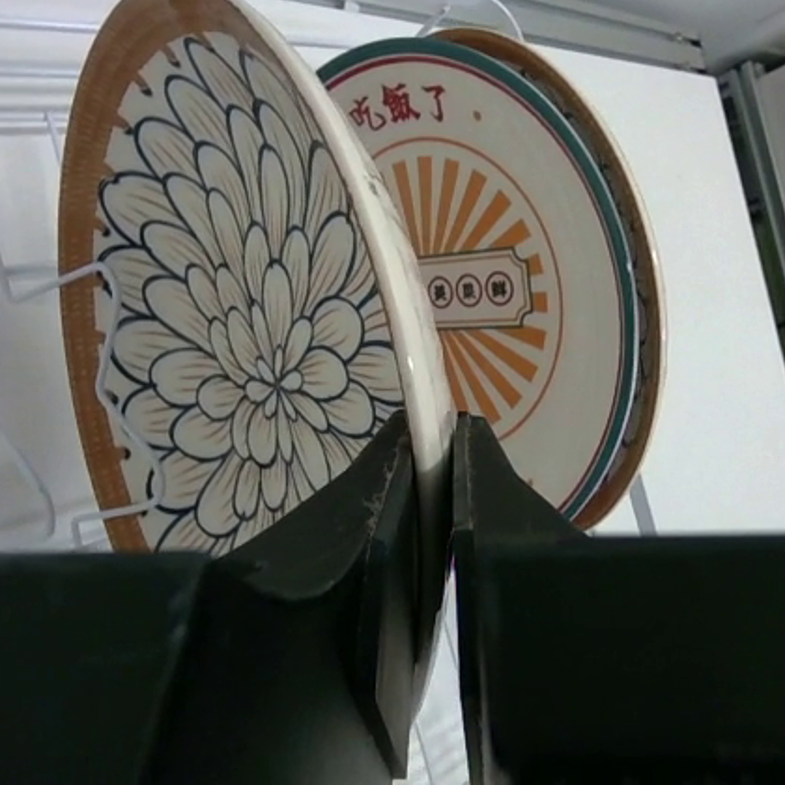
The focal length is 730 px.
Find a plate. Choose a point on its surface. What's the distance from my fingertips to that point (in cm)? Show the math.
Where the fingertips would meet: pixel (439, 428), depth ~ 14.9 cm
Plate: pixel (505, 200), depth ~ 25.9 cm
Forward = object depth - fingertip depth = 25.9 - 14.9 = 11.0 cm
Right of the fingertips ~ 1.8 cm
Down from the fingertips ~ -6.7 cm
Distance = sqrt(forward**2 + right**2 + down**2) = sqrt(11.0**2 + 1.8**2 + (-6.7)**2) = 13.0 cm
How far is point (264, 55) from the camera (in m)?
0.151
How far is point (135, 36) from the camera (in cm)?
19.0
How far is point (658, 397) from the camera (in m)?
0.224
